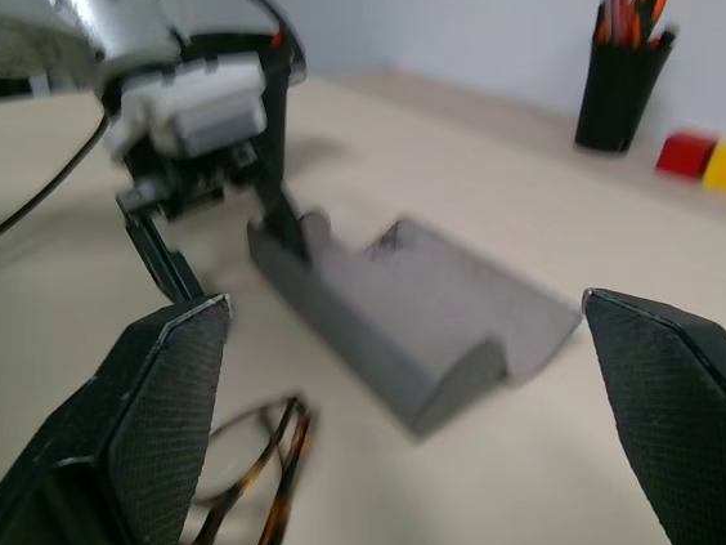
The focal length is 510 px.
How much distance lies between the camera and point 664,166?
0.53m

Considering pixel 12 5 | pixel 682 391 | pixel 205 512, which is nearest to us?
pixel 682 391

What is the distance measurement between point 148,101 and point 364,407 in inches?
6.57

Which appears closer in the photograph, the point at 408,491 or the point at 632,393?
the point at 632,393

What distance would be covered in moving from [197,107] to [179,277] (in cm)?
9.3

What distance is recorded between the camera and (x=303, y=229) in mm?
302

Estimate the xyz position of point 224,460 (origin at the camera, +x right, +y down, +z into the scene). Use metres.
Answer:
(-0.055, 0.075, 0.200)

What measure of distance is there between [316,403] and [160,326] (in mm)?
163

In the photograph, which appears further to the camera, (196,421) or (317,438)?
(317,438)

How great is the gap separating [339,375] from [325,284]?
0.171 feet

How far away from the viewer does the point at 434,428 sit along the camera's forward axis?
217mm

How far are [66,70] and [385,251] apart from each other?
20.5 centimetres

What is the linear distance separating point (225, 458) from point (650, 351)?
0.555 feet

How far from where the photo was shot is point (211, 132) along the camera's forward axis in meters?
0.23

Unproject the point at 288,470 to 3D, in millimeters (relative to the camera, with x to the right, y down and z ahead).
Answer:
(-28, 76, 194)

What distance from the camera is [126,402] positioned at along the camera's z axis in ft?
0.20

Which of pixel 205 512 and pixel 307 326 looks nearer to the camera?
pixel 205 512

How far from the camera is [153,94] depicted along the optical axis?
22.4 cm

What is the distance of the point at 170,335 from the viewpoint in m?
0.07

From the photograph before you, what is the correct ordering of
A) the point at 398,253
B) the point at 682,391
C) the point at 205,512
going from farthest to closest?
the point at 398,253, the point at 205,512, the point at 682,391

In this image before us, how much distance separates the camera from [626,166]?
1.754 ft

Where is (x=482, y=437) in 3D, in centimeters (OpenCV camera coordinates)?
(5.0, 6.9, 21.4)

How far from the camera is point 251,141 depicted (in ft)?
0.86
